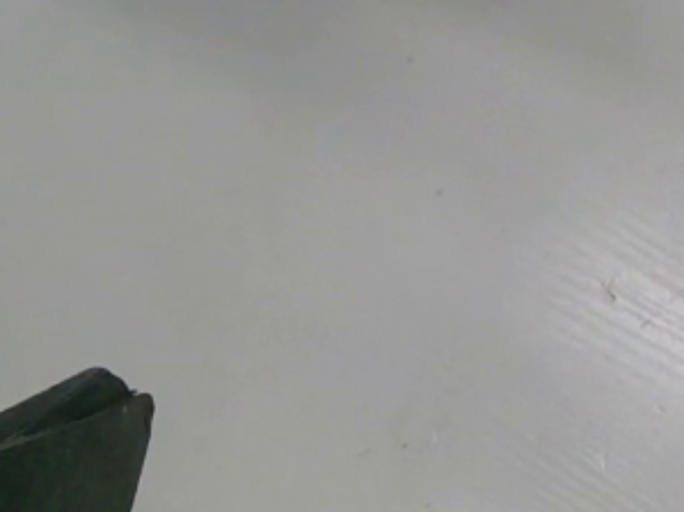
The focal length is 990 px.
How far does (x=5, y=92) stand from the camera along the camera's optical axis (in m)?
0.605

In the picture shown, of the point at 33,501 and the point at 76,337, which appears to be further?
the point at 76,337

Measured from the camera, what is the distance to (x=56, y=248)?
541mm

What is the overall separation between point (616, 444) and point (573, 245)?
0.080 m

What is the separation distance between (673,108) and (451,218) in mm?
102

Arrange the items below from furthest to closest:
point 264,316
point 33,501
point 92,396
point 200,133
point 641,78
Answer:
point 200,133
point 264,316
point 641,78
point 92,396
point 33,501

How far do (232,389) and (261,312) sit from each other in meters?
0.037

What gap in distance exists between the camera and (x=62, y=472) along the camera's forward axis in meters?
0.122

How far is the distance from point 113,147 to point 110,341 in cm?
10.9

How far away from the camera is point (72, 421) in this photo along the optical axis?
0.124m

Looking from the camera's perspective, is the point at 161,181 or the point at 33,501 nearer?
the point at 33,501

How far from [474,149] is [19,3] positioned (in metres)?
0.342

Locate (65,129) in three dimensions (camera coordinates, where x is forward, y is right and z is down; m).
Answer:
(0.567, -0.152, -0.071)

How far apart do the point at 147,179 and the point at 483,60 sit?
0.190 meters

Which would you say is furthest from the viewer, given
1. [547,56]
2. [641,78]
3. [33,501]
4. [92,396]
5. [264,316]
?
[264,316]

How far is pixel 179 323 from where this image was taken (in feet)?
1.575

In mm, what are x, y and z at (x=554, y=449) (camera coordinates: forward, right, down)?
(363, 80, 72)

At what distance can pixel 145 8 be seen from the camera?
0.562m

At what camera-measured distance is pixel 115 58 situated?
0.562m

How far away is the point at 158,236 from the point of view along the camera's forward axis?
1.654 feet

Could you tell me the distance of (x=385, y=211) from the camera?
17.16 inches

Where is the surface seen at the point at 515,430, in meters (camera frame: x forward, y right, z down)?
(0.374, 0.067, 0.067)

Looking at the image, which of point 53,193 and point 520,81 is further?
point 53,193
